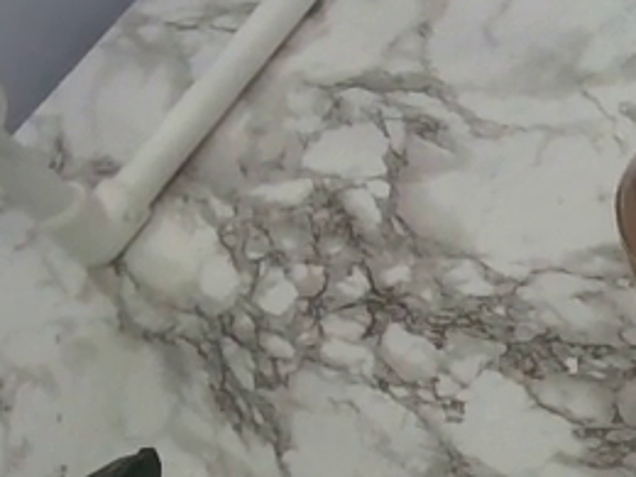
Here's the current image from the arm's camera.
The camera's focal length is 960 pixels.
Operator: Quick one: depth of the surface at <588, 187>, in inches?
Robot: 18.7 in
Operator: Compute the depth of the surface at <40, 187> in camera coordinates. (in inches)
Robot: 21.7 in
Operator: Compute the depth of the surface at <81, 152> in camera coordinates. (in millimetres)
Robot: 677 mm
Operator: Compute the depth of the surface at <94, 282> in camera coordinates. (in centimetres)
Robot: 60.1 cm
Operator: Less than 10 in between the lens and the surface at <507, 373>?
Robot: nope
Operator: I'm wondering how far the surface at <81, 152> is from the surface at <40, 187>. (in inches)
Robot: 5.1 in
